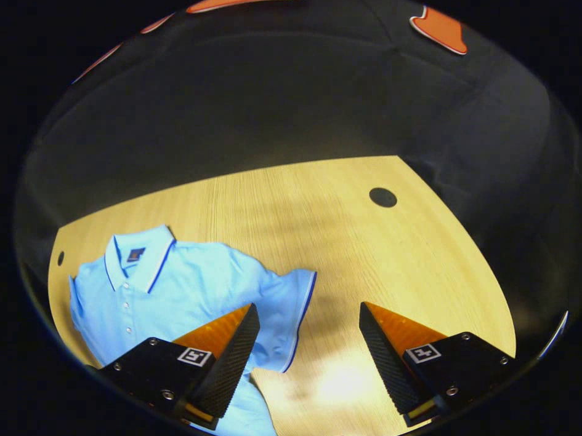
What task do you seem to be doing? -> You seem to be handling a shirt laid on a table, perhaps to fold it.
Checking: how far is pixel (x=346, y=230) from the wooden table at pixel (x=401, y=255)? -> 9.0 cm
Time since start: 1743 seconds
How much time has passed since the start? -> 1743 seconds
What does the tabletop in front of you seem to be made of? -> Light-coloured wood
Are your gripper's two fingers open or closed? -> The two fingers are open, with a gap between them.
